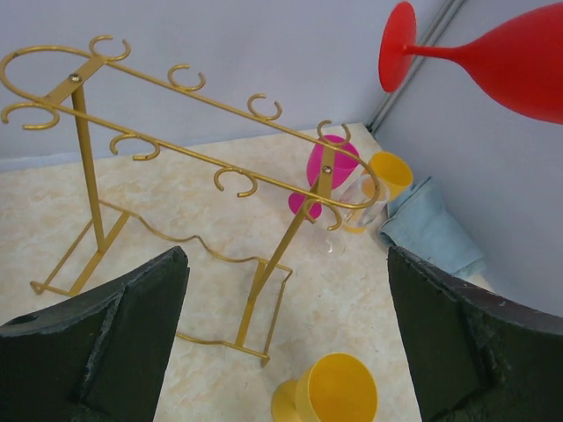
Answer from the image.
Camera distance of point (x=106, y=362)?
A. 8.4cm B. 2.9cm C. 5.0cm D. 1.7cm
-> A. 8.4cm
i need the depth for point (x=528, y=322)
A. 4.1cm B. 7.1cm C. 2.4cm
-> B. 7.1cm
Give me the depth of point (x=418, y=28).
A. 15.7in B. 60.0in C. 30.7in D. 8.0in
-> C. 30.7in
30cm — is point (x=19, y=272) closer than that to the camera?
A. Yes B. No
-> B. No
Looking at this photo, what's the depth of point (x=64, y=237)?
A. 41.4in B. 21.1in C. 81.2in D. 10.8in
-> B. 21.1in
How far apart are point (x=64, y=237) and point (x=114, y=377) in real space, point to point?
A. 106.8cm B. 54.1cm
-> B. 54.1cm
